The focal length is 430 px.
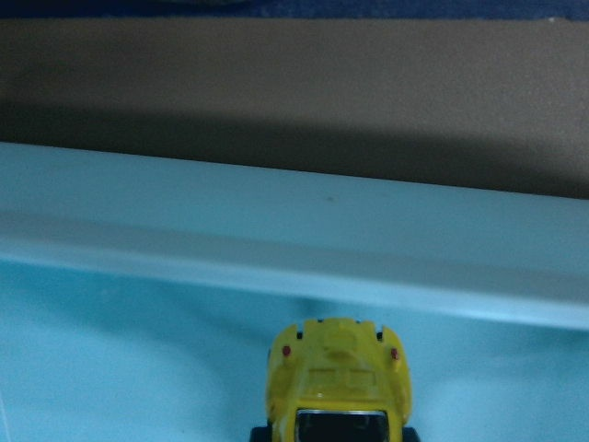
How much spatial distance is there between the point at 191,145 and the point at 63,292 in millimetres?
93

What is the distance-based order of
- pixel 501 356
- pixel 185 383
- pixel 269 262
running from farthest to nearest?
pixel 185 383, pixel 501 356, pixel 269 262

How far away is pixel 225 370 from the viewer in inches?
7.80

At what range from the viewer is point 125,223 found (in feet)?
0.28

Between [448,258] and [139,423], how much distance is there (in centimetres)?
19.5

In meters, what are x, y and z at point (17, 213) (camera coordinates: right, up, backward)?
(-0.056, 0.001, -0.085)

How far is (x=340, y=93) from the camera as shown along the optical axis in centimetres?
15.5

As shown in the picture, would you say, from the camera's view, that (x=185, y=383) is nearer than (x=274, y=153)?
No

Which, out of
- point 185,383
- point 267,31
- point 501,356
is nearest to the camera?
point 267,31

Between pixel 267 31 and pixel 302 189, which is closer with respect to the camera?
pixel 302 189

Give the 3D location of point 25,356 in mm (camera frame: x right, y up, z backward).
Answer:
(-132, -67, -207)

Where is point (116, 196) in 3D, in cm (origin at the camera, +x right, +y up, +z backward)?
(-4.4, 0.6, -10.4)

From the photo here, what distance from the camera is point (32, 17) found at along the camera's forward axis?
0.16 meters

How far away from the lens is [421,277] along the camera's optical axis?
0.07 metres

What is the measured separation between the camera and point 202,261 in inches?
2.75

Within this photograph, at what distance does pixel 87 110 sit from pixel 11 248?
0.11 metres

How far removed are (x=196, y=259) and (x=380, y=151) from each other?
4.23 inches

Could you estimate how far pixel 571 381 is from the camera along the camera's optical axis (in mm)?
183

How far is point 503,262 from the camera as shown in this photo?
8.2 centimetres

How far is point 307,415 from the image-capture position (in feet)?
0.39

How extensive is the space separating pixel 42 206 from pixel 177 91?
0.276 feet

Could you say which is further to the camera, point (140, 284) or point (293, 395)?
point (140, 284)

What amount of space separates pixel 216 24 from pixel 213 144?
43 mm
